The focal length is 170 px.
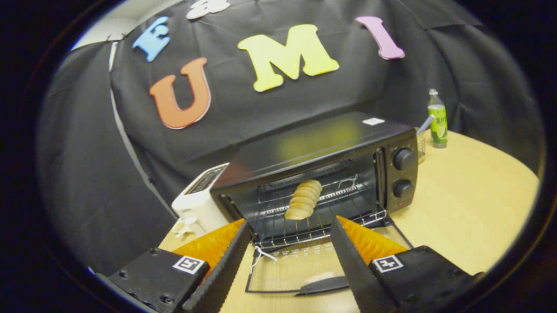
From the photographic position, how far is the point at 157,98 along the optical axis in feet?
1.905

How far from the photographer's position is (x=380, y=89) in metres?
0.574

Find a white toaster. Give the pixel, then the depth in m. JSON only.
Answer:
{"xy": [196, 199], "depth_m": 0.277}

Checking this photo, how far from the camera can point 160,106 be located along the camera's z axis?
59.3cm

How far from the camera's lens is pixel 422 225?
7.41 inches

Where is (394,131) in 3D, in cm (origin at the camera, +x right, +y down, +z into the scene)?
(16.7, -4.1, 20.3)

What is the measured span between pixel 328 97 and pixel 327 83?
0.065 metres

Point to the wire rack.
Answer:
(318,215)

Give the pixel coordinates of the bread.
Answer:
(303, 199)

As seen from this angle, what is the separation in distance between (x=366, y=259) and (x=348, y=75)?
0.704 meters

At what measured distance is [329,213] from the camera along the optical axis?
0.987ft

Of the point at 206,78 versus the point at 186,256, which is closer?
the point at 186,256

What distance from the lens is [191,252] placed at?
3.21 inches

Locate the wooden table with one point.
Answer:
(472, 210)

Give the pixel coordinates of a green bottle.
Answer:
[438, 118]

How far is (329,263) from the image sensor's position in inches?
8.52

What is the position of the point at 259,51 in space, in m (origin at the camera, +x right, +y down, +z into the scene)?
(-0.086, -0.479, 0.551)

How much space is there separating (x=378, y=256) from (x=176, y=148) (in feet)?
2.544

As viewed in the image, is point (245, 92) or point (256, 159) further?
point (245, 92)

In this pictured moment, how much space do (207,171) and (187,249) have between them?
43.7 centimetres

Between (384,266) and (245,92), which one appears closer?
(384,266)

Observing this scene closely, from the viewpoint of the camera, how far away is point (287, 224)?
1.020ft
